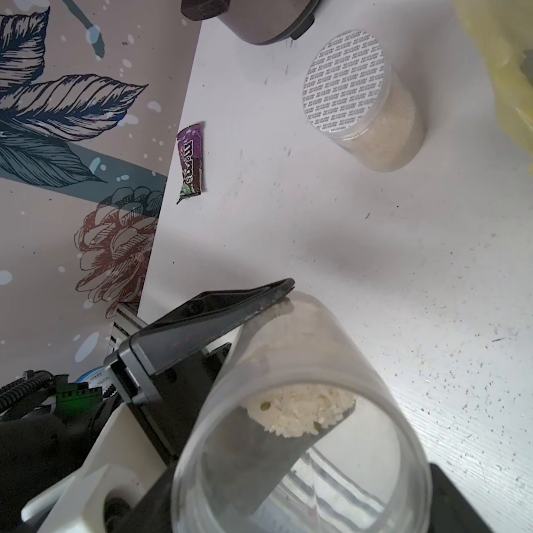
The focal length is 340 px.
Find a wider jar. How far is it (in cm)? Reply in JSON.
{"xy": [358, 101], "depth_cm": 29.1}
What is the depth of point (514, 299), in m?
0.32
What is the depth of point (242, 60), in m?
0.55
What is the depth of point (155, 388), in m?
0.17
